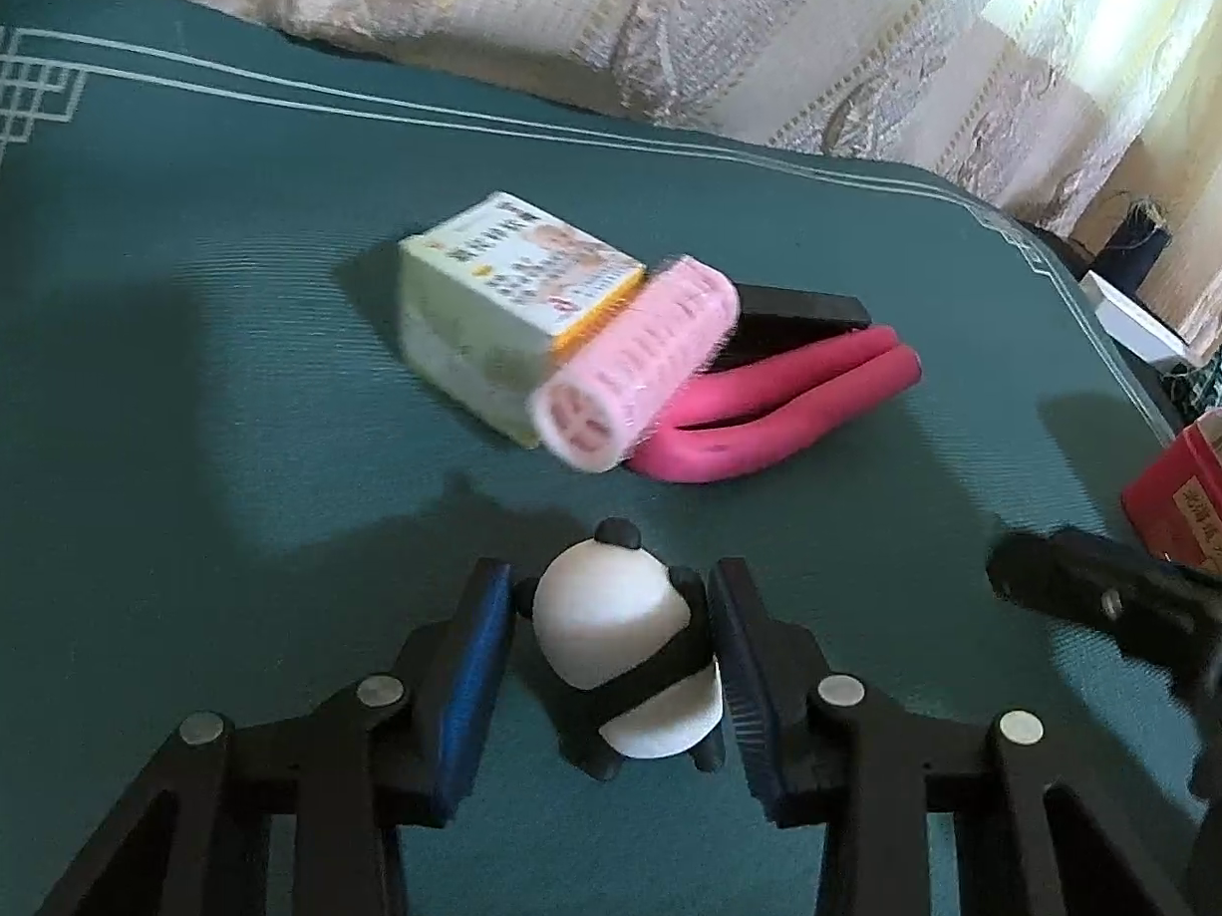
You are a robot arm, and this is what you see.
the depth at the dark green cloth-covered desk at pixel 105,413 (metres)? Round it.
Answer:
Around 0.14 metres
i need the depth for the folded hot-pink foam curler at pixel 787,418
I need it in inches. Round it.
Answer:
Around 7 inches
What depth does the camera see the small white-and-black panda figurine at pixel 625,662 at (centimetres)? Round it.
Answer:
Around 11 centimetres
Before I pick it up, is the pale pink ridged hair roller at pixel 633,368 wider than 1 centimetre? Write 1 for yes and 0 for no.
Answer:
1
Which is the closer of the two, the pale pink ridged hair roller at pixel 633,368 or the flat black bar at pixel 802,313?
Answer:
The pale pink ridged hair roller
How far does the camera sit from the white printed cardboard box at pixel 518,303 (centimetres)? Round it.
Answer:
Around 14 centimetres
